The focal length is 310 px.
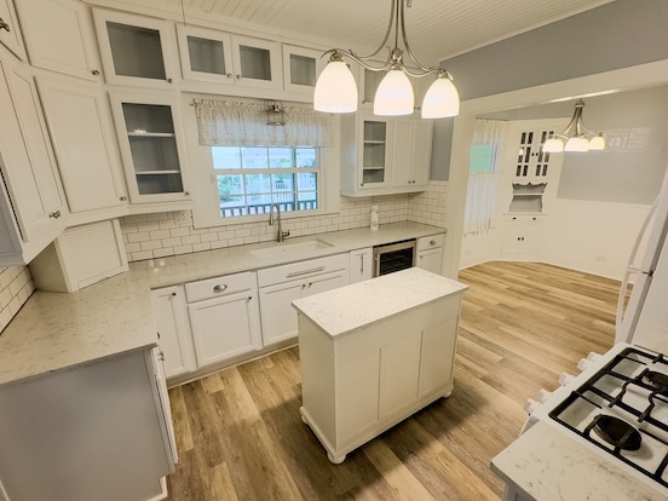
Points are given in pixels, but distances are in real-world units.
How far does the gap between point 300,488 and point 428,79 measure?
3.88 m

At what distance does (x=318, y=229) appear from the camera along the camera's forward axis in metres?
3.29

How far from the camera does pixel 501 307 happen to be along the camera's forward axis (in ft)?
11.9

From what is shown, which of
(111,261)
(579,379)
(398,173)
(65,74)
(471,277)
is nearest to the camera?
(579,379)

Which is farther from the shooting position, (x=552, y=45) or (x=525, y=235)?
(x=525, y=235)

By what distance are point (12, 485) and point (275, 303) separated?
164 centimetres

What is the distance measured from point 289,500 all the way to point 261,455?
1.05 ft

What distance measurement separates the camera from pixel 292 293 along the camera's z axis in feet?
8.48

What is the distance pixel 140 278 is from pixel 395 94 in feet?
6.37

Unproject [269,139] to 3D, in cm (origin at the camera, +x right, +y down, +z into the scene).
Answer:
(-57, -96, 272)

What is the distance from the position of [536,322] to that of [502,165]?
8.93 feet

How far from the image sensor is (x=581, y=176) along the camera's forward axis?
184 inches

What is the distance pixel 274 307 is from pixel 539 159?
4.82 metres

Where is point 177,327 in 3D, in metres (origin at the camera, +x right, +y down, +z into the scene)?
(-1.10, 0.54, 2.13)

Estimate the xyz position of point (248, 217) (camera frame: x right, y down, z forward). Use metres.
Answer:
(-0.79, -0.30, 2.83)

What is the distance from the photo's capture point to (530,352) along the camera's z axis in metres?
2.76

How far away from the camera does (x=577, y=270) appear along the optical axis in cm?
481

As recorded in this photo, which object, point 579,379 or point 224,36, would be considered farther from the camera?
point 224,36

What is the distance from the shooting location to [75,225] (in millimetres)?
1778

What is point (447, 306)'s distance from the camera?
193 centimetres

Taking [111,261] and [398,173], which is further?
[398,173]

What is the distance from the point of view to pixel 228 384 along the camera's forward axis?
7.77ft

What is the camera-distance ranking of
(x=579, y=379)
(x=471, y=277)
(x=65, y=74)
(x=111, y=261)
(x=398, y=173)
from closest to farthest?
(x=579, y=379) < (x=65, y=74) < (x=111, y=261) < (x=398, y=173) < (x=471, y=277)
